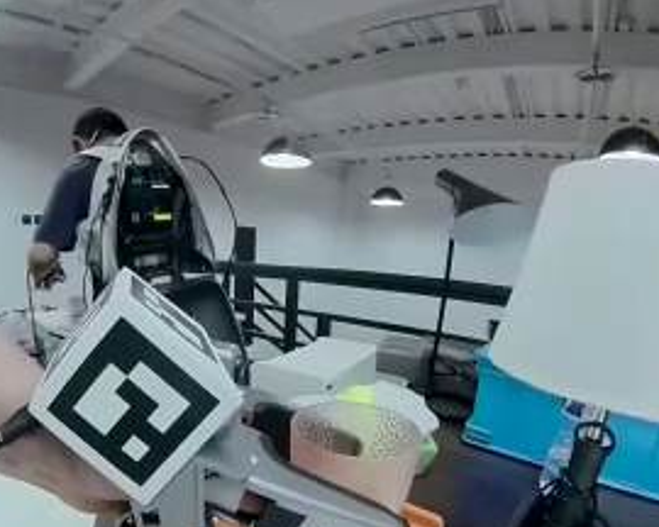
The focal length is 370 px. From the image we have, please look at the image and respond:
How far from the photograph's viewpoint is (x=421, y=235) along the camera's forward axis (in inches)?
217.66

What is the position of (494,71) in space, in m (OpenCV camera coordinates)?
(1.443, -1.695, 3.144)

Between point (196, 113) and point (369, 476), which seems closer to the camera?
point (369, 476)

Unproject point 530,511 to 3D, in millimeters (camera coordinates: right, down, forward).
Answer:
(217, 235, 305)

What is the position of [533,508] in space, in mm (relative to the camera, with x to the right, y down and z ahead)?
(219, 233, 307)

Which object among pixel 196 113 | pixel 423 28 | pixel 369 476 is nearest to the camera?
pixel 369 476

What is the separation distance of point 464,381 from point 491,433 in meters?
0.33

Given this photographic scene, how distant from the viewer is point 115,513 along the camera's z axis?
142mm

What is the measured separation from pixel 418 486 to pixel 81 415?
429 millimetres

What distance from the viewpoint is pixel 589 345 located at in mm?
235

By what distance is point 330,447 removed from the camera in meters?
0.22

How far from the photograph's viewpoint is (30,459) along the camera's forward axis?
0.413 ft

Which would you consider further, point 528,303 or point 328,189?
point 328,189

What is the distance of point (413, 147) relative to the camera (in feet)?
17.20

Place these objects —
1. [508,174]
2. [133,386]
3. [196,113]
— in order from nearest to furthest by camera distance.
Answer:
[133,386]
[196,113]
[508,174]

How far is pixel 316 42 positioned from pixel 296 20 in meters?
0.85

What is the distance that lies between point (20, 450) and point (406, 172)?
5.96 meters

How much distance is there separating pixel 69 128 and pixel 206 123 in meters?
1.67

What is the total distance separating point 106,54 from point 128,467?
3582 millimetres

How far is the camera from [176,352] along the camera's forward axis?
0.415 ft

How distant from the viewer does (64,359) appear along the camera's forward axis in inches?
4.51

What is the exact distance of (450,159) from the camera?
18.302 feet

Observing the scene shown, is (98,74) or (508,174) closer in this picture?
(98,74)
